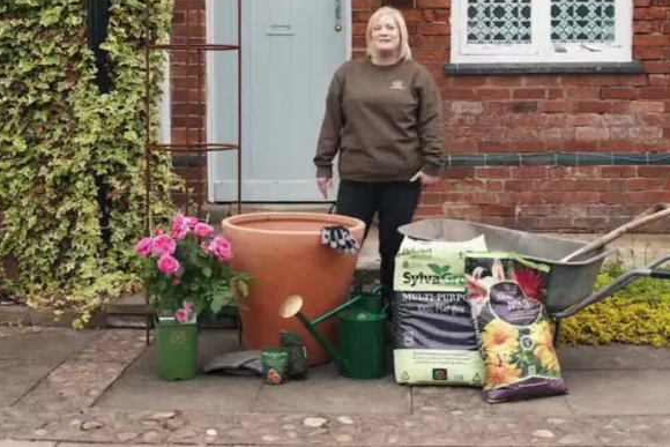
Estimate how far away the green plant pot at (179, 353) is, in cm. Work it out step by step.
Edge pixels: (173, 317), (173, 381)
True size ≈ 30.9 cm
Size in the image = 381 − 317 = 64 px
Focal length ≈ 1020 px
Depth = focal length × true size / size in the image = 1020 × 30.9 / 64 = 492.5 cm
